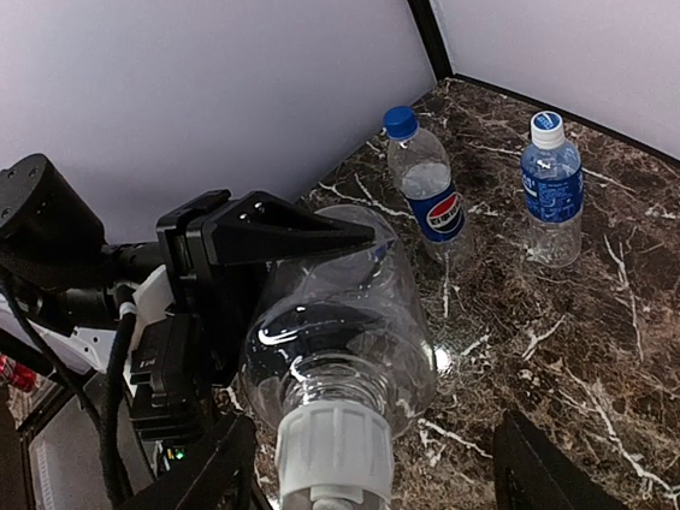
<question>In this picture, how far from the camera is the dark blue cap at pixel [400, 120]?
(1) 78.5 cm (2) 37.4 cm (3) 164.6 cm</question>
<answer>2</answer>
<question>To pick up the dark blue cap at pixel [400, 120], how wide is it across?
(1) 6.5 cm (2) 1.6 cm (3) 3.2 cm (4) 0.8 cm</question>
<answer>3</answer>
<question>What is the distance between the camera and the Pepsi bottle?
(1) 69.7 cm (2) 42.6 cm (3) 186.0 cm (4) 113.8 cm</question>
<answer>2</answer>
<question>Give me the direct distance from the pale cap at pixel [548, 123] to the Pepsi bottle at pixel [430, 190].
(1) 26.6 cm (2) 14.1 cm (3) 7.5 cm</question>
<answer>2</answer>
